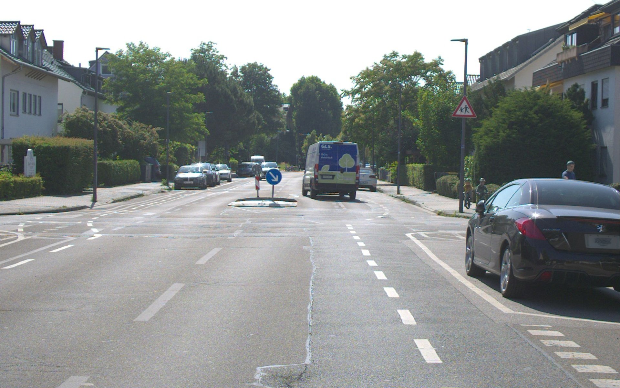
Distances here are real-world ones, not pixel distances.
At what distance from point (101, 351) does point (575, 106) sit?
38653 millimetres

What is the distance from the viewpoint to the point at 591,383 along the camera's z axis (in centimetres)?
787

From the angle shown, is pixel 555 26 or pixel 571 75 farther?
pixel 555 26

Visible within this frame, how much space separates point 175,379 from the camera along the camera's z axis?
7653 millimetres

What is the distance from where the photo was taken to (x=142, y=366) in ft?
26.6

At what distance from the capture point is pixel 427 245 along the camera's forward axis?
20914 millimetres

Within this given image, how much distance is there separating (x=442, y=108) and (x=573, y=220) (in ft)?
173

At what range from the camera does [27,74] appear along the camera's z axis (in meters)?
64.4

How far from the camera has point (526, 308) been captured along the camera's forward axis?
469 inches

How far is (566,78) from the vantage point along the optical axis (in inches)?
2086

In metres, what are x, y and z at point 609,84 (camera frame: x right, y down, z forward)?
(12.70, -4.39, 46.56)

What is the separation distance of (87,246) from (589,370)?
41.4 ft

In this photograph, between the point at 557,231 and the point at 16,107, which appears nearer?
the point at 557,231

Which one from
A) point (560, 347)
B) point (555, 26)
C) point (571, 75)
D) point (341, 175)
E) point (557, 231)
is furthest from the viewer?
point (555, 26)

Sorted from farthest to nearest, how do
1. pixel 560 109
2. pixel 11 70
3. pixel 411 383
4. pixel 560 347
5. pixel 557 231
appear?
pixel 11 70
pixel 560 109
pixel 557 231
pixel 560 347
pixel 411 383

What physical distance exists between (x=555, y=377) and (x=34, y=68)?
202 ft

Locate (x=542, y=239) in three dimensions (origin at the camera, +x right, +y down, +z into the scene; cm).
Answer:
(257, 54, 1214)

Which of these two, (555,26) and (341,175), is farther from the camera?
(555,26)

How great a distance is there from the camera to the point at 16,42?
6279 centimetres

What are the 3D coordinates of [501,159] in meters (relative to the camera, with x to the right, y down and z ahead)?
(7.85, -1.21, 44.73)

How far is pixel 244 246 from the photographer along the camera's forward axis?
19.5 meters

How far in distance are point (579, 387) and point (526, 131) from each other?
37274 mm

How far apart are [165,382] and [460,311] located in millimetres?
4590
